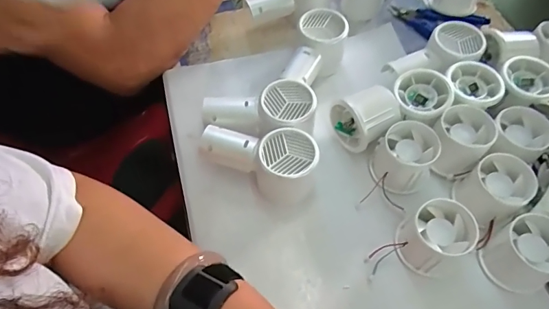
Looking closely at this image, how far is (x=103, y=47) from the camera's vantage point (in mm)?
408

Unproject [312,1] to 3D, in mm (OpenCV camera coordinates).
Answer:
(47, -191, 517)

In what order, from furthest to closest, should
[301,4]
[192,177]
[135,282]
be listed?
[301,4], [192,177], [135,282]

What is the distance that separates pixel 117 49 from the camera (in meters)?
0.418

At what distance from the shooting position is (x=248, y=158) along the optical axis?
390mm

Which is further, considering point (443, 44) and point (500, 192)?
point (443, 44)

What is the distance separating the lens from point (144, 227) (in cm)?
30.9

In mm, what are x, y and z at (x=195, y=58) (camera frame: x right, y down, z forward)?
(-97, -118, 504)

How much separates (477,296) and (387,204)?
0.358ft

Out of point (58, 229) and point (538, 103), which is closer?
point (58, 229)

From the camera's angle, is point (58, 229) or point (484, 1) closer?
point (58, 229)

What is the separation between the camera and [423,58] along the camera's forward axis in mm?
449

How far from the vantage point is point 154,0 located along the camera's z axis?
1.587 feet

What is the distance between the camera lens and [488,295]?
360 mm

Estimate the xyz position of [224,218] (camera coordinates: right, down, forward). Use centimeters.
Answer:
(-5.0, 6.3, 40.2)

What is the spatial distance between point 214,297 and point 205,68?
307 mm

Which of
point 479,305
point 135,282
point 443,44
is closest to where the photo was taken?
point 135,282

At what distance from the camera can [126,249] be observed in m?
0.292

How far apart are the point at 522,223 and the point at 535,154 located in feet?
0.263

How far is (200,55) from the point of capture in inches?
19.95

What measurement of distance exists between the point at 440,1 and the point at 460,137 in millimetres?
235

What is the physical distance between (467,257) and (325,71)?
0.246 m

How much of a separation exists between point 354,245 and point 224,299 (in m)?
0.159
